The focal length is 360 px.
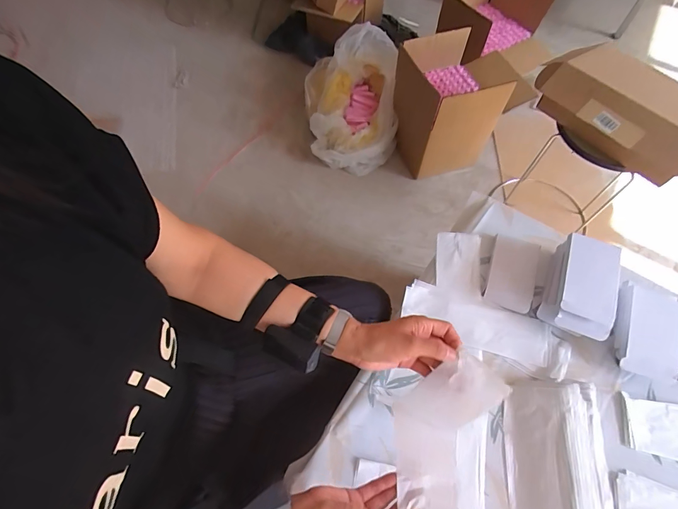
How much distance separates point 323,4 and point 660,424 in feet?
5.378

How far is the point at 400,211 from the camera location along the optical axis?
1.336 metres

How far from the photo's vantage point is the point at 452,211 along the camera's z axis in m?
1.316

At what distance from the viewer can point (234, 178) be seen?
5.012ft

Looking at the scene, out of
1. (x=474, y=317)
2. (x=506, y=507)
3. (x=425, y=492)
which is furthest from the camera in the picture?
(x=474, y=317)

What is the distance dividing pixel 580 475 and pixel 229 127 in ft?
5.458

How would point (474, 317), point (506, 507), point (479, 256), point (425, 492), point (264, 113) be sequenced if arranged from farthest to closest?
point (264, 113) > point (479, 256) > point (474, 317) > point (506, 507) > point (425, 492)

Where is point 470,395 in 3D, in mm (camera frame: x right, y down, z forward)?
(164, 176, 453)

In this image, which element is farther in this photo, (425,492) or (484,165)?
(484,165)

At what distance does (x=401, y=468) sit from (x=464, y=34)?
1.303 m

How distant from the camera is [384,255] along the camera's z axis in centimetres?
125.8

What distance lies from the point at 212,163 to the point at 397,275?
0.969m

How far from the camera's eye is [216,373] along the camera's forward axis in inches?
20.45

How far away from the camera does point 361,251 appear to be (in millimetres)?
1275

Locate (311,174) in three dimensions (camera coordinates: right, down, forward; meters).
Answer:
(-0.105, -0.307, 1.387)

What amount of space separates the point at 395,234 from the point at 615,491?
2.872 ft

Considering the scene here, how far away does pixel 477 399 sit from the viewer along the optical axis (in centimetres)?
44.9

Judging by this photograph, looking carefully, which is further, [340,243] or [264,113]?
[264,113]

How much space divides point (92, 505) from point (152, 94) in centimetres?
187.7

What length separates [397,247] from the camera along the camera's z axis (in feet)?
4.135

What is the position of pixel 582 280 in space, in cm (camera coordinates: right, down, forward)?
(41.4, 4.4, 61.7)

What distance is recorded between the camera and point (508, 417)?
0.597 metres

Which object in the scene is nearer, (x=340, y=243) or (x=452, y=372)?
(x=452, y=372)
